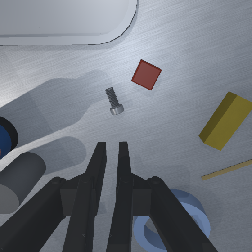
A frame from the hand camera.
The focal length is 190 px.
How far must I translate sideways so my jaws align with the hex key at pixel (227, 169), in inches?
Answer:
right 5.5 in
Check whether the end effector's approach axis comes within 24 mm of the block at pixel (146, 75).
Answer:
no
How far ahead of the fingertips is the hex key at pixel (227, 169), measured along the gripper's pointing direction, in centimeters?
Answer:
7.7 cm
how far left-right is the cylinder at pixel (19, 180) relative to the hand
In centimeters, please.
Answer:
left 10.8 cm
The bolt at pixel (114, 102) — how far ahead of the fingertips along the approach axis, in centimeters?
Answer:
7.7 cm
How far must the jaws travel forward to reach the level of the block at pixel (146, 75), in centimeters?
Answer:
6.3 cm
